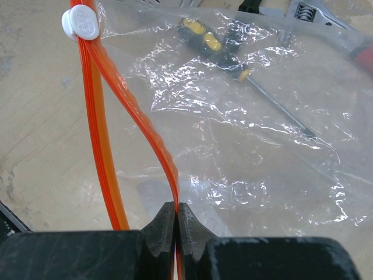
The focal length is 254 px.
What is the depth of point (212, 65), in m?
0.303
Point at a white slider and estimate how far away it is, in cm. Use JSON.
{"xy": [80, 23], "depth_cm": 11.1}
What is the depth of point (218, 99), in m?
0.296
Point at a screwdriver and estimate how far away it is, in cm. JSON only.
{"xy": [220, 49], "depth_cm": 30.3}
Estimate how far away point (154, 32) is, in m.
0.325
